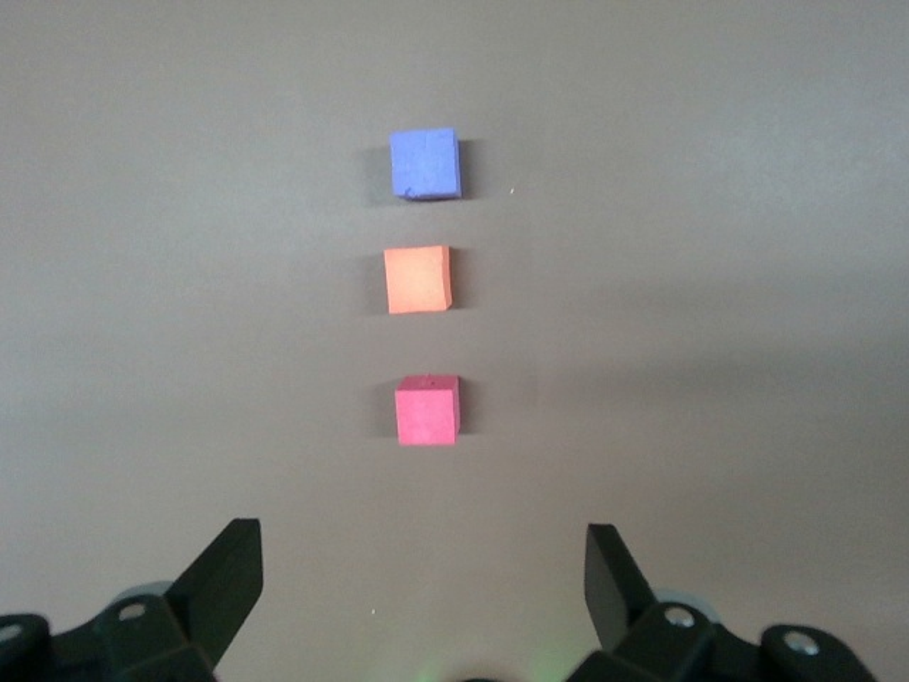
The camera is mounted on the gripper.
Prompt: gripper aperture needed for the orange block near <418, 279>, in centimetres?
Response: About 6.3 centimetres.

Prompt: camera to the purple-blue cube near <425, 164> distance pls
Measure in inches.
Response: That's 20.5 inches.

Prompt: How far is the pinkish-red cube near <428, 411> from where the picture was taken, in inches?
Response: It's roughly 22.4 inches from the lens.

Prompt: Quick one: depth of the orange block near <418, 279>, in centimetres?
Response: It's roughly 54.1 centimetres from the lens.

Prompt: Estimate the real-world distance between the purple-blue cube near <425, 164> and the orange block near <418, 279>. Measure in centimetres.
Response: Just about 10.9 centimetres.

